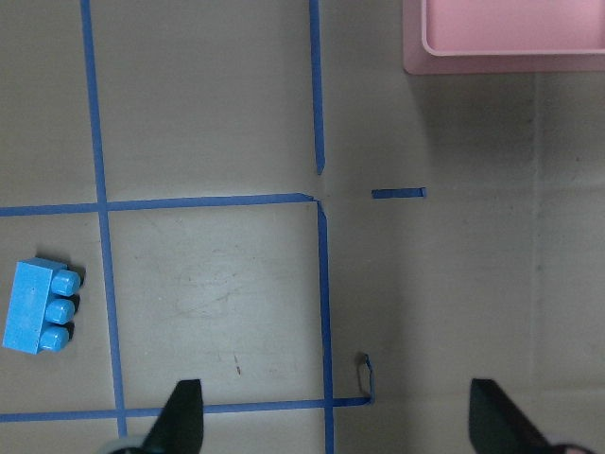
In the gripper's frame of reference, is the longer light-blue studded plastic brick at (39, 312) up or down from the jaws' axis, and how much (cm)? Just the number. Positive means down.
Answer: 6.4
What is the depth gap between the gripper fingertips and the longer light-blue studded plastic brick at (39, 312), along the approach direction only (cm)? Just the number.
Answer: 29.9
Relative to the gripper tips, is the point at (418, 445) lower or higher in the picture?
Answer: Lower.
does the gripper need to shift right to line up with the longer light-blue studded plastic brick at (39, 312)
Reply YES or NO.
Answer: NO.
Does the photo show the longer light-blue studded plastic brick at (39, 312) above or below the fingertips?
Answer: Above.
